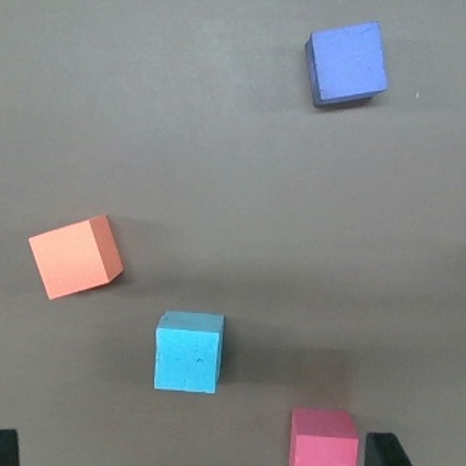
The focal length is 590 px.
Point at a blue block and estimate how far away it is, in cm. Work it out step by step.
Pixel: (188, 338)
Edge pixels: (156, 349), (219, 354)
Apparent size = sqrt((219 - 156)**2 + (354 - 349)**2) = 63 px
Physical size ~ 5.9 cm
Depth = focal length * physical size / apparent size = 590 * 5.9 / 63 = 55.3 cm
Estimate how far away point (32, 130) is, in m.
0.58
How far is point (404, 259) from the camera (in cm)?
58.5
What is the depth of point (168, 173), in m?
0.58
